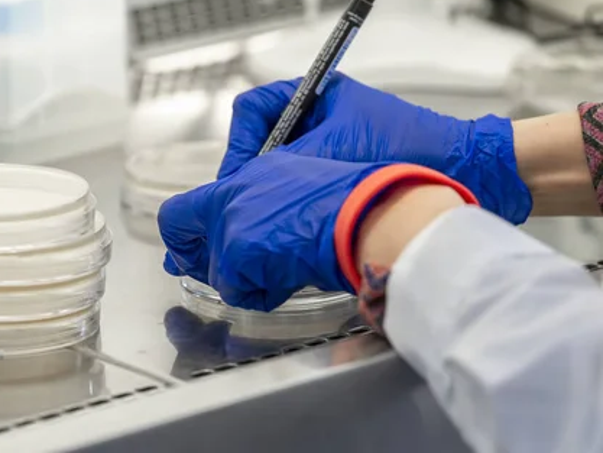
The z-distance from the camera to the white plastic box at (45, 52) is 129.2 centimeters.
The z-distance from the camera to the blue nitrile glove at (386, 138) is 112.0 centimeters.
The z-distance from the camera to the petri dish lid at (18, 262) is 101.0 centimeters.
The z-distance from the camera to the spot at (281, 304) is 103.9 centimeters.
The z-distance from the camera to the black marker pen at (321, 68) is 112.6 centimeters.
